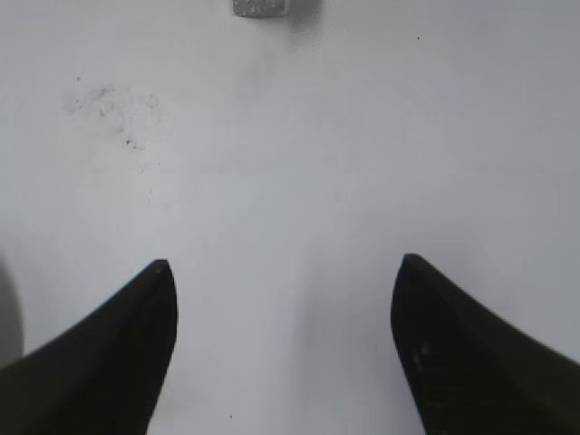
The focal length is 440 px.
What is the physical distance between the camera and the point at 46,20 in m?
0.327

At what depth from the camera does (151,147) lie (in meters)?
0.321

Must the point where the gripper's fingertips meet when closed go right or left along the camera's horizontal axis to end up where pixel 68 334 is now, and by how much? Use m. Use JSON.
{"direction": "left", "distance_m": 0.040}

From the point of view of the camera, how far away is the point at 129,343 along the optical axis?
0.088m

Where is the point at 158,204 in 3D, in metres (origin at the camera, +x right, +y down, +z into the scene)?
(-0.095, 0.002, 0.317)

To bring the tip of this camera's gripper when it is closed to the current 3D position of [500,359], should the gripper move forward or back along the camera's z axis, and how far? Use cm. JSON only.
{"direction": "back", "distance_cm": 4.8}

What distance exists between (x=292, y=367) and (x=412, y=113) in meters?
0.202

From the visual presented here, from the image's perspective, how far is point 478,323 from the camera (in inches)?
3.34

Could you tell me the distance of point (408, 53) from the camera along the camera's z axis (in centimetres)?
33.6

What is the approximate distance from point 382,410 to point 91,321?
27.1 centimetres

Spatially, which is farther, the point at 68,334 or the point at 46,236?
the point at 46,236

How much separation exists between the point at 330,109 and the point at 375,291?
136 millimetres

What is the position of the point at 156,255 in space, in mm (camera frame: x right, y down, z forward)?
(-96, 38, 314)

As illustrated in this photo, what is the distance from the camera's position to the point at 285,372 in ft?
1.013

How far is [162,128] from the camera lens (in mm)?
322

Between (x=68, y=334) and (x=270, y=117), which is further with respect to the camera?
(x=270, y=117)

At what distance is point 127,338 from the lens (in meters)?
0.087

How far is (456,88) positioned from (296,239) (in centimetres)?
16.5

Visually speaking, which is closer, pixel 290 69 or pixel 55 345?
pixel 55 345

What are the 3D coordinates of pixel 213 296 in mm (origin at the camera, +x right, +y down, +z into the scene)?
(-55, 67, 312)

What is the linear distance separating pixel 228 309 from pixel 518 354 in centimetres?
25.5

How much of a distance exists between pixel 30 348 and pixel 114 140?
15.5 cm

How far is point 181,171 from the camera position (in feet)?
1.049

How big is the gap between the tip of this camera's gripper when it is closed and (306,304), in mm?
198

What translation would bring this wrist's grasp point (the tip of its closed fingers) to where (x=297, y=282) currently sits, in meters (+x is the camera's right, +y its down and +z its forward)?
(0.005, 0.032, 0.193)
